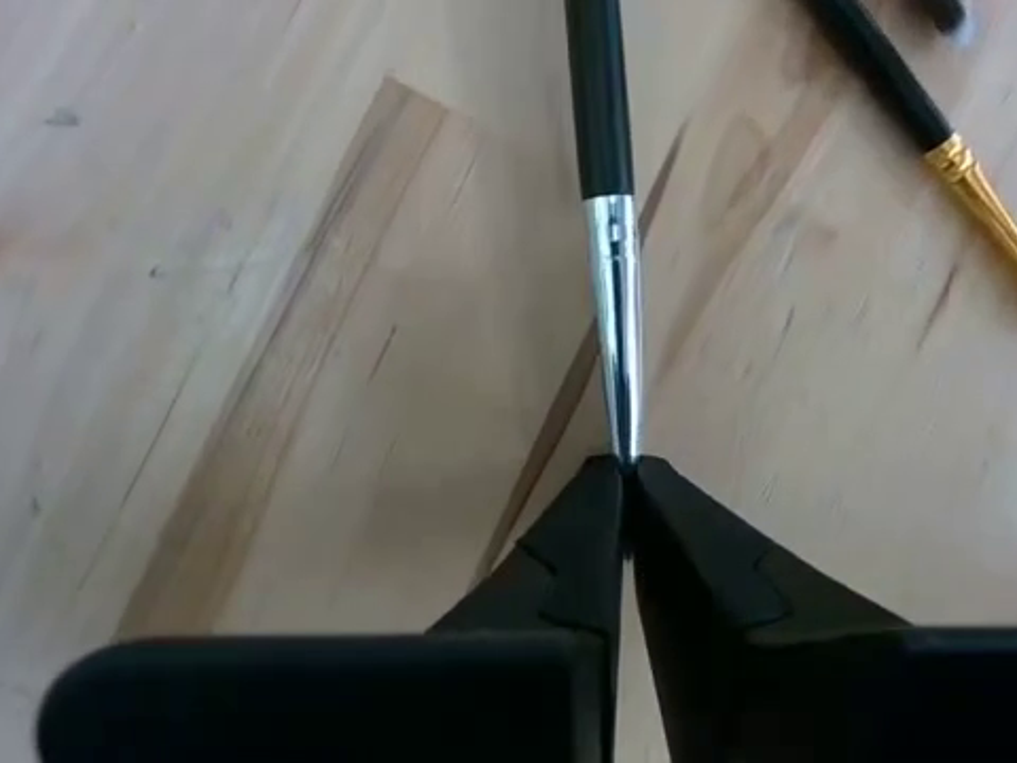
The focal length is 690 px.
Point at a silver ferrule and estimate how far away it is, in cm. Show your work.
Position in the image: (611, 210)
Endpoints: (609, 195), (633, 466)
Size in pixels = sqrt((633 - 609)^2 + (466 - 195)^2) = 272 px
Actual size ≈ 4.0 cm
Depth = focal length * actual size / size in pixels = 690 * 4.0 / 272 = 10.1 cm
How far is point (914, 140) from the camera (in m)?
0.11
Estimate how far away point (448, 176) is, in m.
0.10
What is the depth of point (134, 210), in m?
0.09
